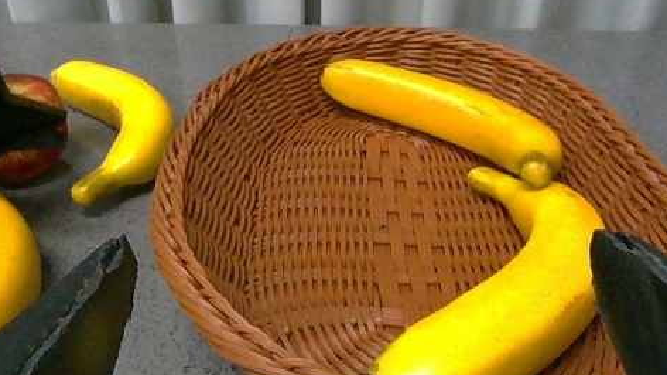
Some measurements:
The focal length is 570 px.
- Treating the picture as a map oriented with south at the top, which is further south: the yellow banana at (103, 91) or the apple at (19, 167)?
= the yellow banana
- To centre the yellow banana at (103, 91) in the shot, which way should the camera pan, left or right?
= left
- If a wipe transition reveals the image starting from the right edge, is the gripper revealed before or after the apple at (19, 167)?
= before
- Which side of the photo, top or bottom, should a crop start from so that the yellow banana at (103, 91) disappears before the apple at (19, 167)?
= top
